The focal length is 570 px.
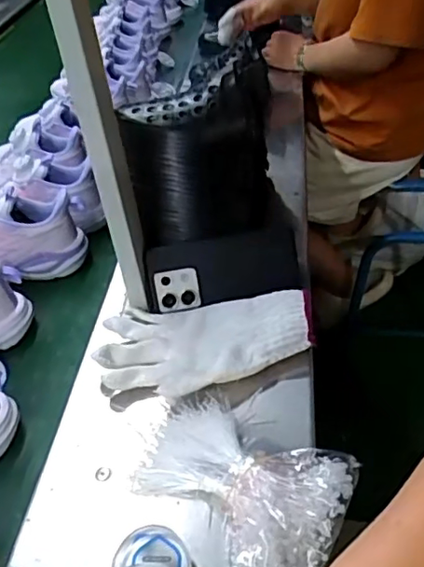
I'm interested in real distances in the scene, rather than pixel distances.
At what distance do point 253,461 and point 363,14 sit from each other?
67.8 cm

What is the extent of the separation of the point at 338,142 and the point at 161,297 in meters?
0.606

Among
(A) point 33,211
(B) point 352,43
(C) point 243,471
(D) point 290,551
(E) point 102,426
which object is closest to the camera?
(D) point 290,551

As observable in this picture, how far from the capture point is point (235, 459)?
46.3cm

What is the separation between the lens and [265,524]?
0.421 m

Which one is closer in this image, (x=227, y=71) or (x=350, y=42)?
(x=227, y=71)

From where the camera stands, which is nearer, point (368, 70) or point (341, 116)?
point (368, 70)

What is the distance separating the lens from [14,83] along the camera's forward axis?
1273mm

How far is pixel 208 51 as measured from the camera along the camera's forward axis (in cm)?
124.9

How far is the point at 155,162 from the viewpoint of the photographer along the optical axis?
601 millimetres

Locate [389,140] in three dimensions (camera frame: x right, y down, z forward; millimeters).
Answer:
(316, -254, 1007)

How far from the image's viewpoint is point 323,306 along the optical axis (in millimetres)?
1394

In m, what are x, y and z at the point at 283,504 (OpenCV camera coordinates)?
(0.054, 0.165, 0.431)

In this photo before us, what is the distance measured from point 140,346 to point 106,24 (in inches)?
37.91

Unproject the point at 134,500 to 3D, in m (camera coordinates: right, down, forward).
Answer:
(-0.063, 0.178, 0.478)

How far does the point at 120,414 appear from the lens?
542mm

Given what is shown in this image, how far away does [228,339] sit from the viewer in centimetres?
57.0

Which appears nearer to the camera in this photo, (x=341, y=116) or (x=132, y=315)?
(x=132, y=315)

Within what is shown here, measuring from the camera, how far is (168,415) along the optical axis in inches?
20.47

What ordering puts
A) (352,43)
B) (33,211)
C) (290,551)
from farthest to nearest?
(352,43) > (33,211) > (290,551)

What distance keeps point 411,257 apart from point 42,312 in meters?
1.233

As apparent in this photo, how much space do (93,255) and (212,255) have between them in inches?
9.29

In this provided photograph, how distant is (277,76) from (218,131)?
0.614 m
